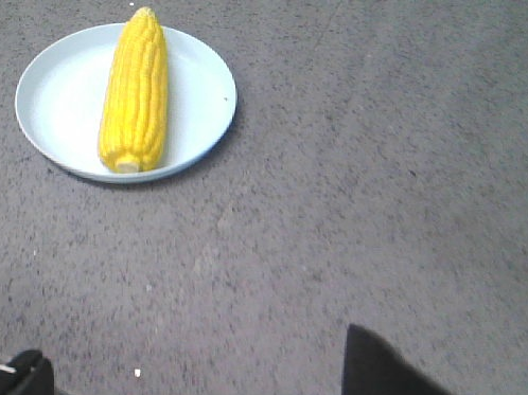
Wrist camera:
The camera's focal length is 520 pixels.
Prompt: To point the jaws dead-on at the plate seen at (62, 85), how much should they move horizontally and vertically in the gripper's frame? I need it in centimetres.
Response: 12 centimetres left, 4 centimetres up.

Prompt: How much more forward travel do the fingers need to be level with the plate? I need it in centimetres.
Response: 38 centimetres.

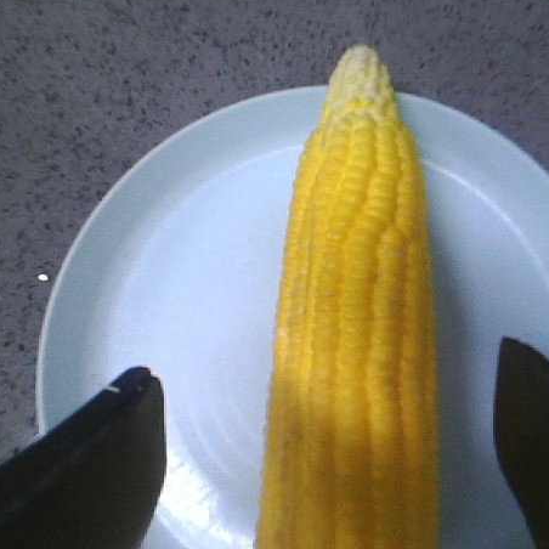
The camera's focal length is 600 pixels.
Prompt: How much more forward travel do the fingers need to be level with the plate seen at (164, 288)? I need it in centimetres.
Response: 9 centimetres.

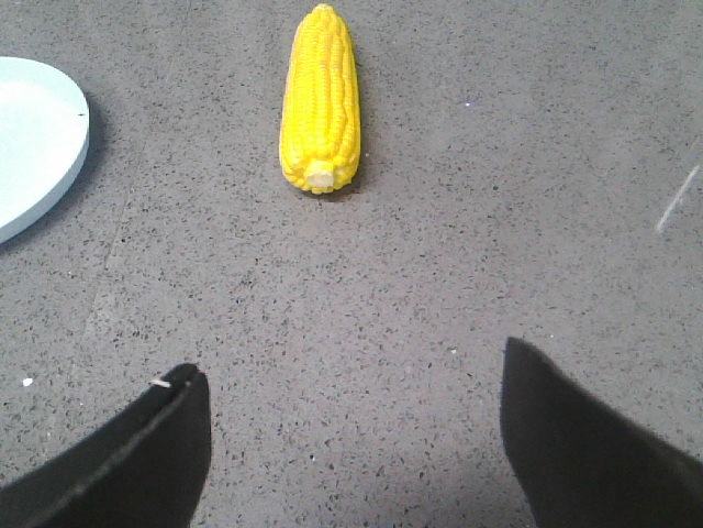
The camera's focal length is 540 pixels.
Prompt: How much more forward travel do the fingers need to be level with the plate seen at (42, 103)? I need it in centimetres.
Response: 30 centimetres.

